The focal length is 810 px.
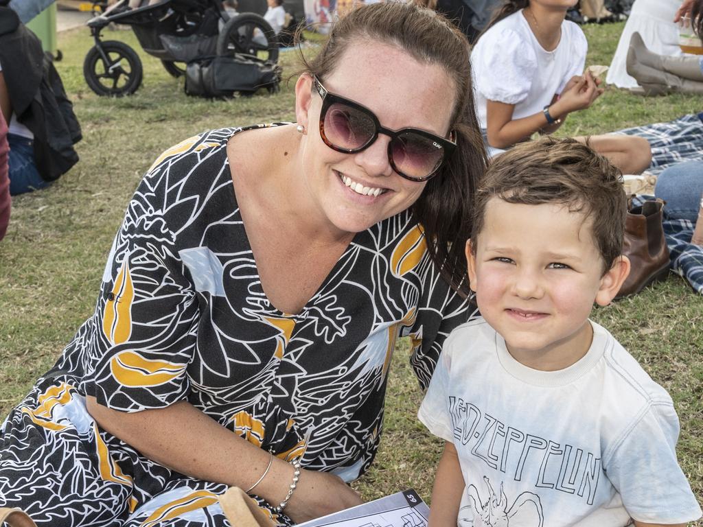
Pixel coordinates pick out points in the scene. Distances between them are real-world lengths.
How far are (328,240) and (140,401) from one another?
54 centimetres

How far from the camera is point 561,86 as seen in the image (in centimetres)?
420

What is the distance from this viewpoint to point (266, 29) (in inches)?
310

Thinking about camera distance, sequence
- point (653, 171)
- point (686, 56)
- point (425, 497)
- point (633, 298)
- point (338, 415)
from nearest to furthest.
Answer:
point (338, 415)
point (425, 497)
point (633, 298)
point (653, 171)
point (686, 56)

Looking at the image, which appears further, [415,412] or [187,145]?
[415,412]

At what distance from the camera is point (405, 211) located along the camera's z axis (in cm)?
188

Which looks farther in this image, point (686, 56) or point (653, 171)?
point (686, 56)

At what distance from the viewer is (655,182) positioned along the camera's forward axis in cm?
400

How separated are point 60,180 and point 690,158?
3967mm

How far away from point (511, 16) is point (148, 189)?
2.75 meters

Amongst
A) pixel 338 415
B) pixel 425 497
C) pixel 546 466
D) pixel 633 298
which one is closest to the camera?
pixel 546 466

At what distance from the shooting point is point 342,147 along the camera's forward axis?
1.58 meters

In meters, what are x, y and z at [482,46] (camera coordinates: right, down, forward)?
(0.64, -1.06, 3.95)

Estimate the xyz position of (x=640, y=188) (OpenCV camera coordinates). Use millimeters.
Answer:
(1413, -367, 3936)

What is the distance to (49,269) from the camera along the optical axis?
4059mm

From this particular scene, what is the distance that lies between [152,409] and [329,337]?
42 centimetres

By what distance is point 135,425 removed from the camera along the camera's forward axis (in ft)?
5.89

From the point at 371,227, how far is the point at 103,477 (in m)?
0.84

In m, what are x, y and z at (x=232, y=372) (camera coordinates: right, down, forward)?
(-0.27, 0.24, 1.80)

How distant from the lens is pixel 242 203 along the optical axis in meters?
1.76

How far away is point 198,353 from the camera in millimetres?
1795

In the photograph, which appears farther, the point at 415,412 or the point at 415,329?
the point at 415,412

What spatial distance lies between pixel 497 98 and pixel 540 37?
1.25ft
